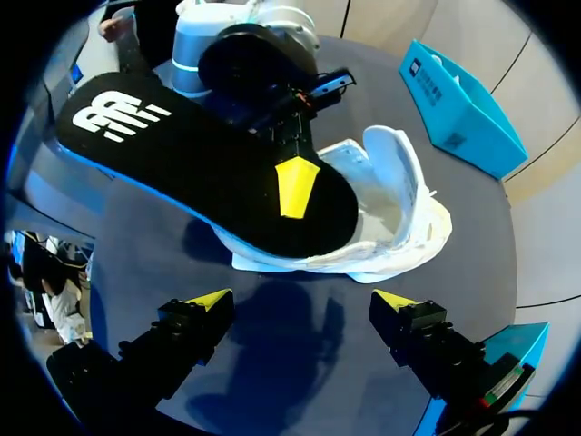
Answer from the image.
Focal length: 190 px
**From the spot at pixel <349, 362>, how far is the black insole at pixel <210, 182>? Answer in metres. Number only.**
0.246

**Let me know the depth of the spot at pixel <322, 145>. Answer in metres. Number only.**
0.279

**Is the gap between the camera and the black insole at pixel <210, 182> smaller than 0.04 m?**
No.

